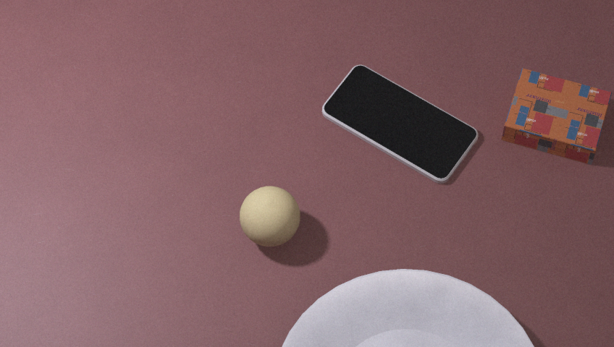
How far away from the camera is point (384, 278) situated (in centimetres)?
145.2

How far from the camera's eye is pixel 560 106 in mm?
1532

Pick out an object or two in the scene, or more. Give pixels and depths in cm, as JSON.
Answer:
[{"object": "ball", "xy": [269, 216], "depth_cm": 144.7}, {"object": "box", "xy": [556, 116], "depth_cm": 152.7}]

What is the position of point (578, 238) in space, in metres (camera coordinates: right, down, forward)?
(0.256, 0.061, 1.495)

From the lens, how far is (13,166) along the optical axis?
1.535 m

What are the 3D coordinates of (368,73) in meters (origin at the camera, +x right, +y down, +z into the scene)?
(0.062, -0.100, 1.575)

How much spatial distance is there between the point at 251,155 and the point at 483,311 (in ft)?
0.910

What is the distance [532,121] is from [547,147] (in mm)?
30

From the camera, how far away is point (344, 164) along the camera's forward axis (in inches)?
60.42

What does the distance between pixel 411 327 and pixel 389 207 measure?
0.127 meters

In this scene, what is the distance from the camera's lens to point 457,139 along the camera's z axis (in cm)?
153.8

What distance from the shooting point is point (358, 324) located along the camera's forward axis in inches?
56.85

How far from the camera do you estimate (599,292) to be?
146.8 centimetres

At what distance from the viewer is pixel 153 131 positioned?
1.553 meters

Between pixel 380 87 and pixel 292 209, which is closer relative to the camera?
pixel 292 209

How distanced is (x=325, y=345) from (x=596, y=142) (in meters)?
0.329

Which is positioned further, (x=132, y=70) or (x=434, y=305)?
(x=132, y=70)
